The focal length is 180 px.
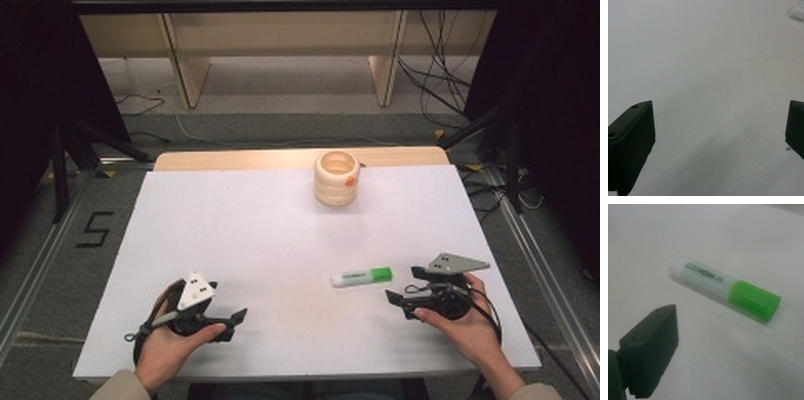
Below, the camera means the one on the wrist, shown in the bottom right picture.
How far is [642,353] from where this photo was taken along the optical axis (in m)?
0.066

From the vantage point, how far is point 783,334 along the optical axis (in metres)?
0.140

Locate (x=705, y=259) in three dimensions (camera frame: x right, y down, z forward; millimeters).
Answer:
(0, -50, 212)

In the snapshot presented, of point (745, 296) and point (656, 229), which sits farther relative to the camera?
point (656, 229)

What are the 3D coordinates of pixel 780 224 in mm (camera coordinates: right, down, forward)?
(100, -104, 228)

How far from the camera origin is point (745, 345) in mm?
142

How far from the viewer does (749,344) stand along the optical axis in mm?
142

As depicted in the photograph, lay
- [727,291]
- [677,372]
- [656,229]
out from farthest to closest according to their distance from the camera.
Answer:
[656,229], [727,291], [677,372]

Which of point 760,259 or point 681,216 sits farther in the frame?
point 681,216

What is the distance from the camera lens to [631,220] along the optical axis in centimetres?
30.0

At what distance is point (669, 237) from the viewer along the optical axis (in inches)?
10.00

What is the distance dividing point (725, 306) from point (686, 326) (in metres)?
0.041

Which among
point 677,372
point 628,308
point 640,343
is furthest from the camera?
point 628,308

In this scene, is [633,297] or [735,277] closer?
[735,277]

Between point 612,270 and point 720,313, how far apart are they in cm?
15.1

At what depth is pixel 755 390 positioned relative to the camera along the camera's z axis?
122mm

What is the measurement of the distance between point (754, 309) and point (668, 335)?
3.39 inches

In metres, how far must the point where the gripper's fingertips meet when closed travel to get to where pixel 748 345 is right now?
0.044

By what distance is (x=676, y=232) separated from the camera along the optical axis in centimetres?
25.8

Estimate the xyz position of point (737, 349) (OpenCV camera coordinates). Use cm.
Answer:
(2.6, 3.8, 14.2)

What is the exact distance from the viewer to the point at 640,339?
68 mm

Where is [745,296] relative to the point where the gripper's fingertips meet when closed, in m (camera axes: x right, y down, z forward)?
(0.012, -0.011, 0.043)

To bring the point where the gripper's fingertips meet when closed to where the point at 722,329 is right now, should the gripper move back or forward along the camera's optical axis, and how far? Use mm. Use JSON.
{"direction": "forward", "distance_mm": 44}

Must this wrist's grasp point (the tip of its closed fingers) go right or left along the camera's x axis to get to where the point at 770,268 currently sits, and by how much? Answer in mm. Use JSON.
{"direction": "right", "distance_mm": 47}

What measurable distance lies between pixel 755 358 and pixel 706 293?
8.1 centimetres

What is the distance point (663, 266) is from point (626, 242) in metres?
0.085
